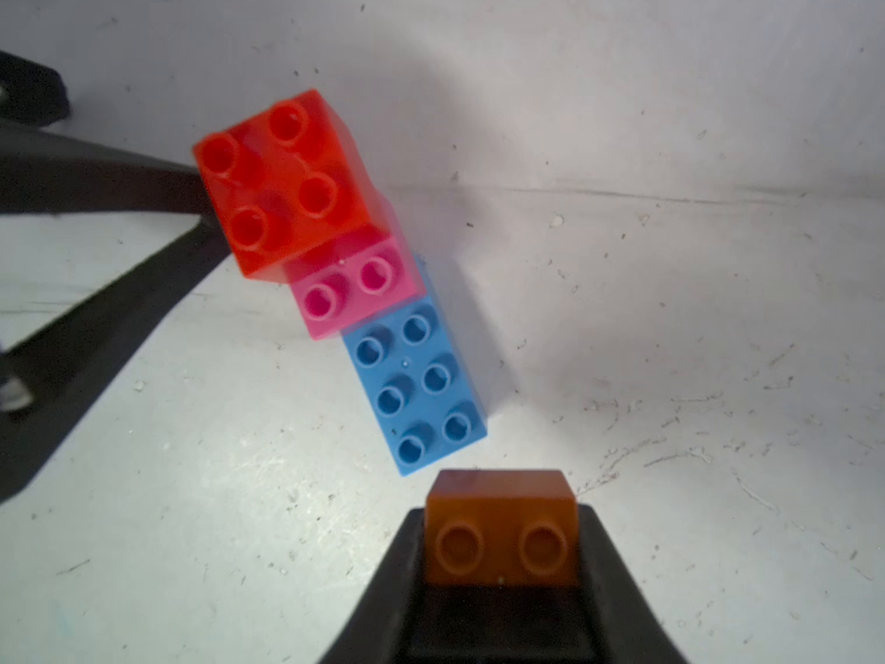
To grasp the pink brick @ (365, 281), the jaws have to slide left.
Measured along the approach axis, the fingertips are short of the pink brick @ (365, 281) by 3.2 cm.
Aiming the tool tip at the orange-brown brick @ (501, 517) without moving forward requires 0.0 cm right and 1.8 cm up.
In the wrist camera image, pointing straight at the pink brick @ (365, 281) requires the gripper to move up.
